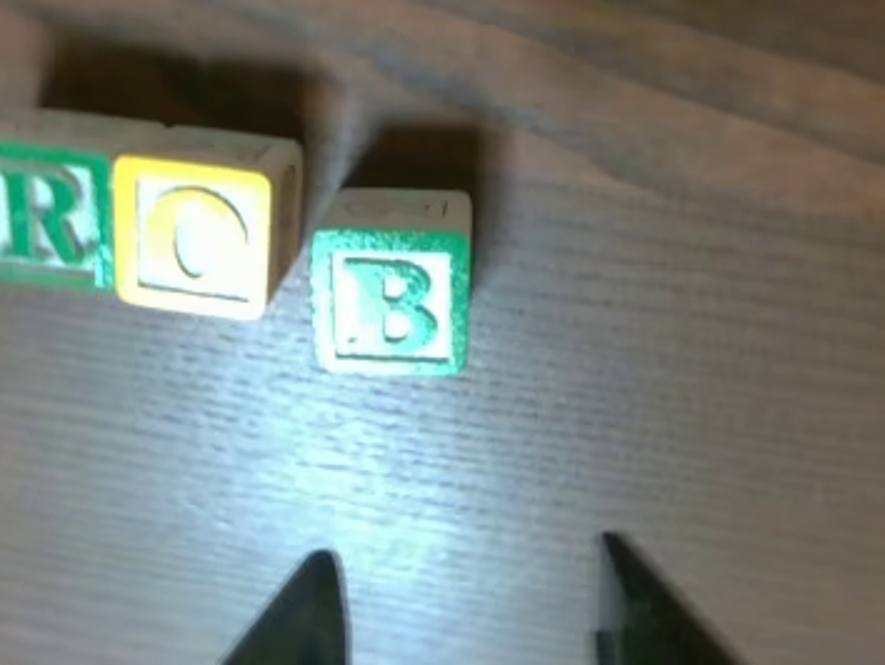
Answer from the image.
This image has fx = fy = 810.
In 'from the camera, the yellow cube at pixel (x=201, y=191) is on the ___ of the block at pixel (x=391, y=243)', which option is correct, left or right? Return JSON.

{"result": "left"}

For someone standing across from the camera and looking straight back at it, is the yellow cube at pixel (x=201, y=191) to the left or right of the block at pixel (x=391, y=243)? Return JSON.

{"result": "right"}

